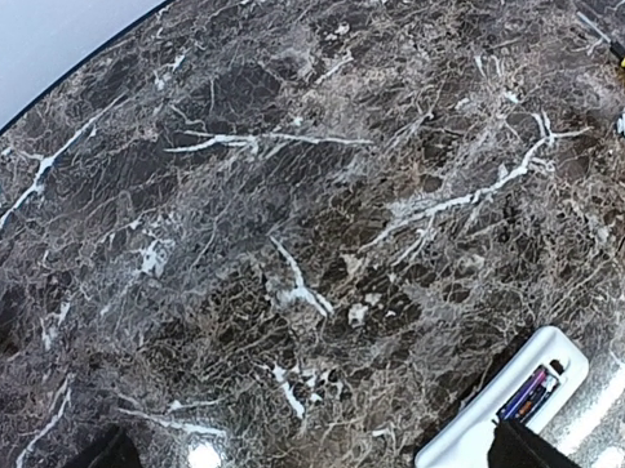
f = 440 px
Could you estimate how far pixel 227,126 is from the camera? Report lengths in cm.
35.7
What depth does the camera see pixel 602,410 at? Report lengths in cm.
25.4
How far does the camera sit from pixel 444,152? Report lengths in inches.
13.0
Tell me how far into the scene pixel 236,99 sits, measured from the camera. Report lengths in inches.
14.4
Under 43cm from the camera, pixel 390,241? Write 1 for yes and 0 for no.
1
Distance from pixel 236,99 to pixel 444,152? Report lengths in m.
0.179
